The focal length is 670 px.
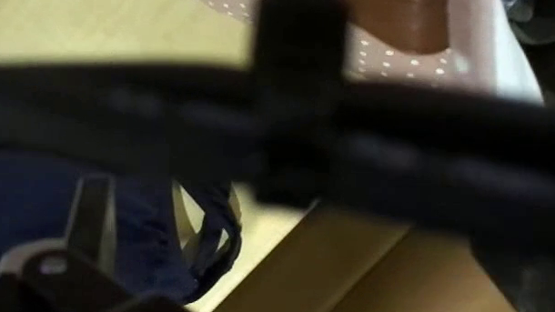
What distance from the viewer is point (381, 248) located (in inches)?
39.41

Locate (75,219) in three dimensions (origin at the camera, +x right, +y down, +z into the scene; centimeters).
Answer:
(-4.0, 1.3, 12.9)

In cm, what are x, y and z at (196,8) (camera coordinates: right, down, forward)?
(-6.9, -12.4, 55.6)

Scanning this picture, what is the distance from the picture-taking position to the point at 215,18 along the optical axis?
0.57 metres

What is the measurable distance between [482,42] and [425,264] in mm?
838

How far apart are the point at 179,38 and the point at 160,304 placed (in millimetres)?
487

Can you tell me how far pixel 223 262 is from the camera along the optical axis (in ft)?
2.21

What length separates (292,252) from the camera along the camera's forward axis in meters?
1.09

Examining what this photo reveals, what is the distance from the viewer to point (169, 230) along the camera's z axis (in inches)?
22.85

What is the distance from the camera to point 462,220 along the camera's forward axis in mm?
92

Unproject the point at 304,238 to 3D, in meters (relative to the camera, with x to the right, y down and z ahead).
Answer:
(0.039, 0.132, 1.090)

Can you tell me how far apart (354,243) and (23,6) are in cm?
66.8

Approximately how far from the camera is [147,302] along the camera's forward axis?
97 millimetres

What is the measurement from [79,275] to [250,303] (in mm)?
1000

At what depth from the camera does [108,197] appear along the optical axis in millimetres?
140

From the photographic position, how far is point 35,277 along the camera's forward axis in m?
0.11
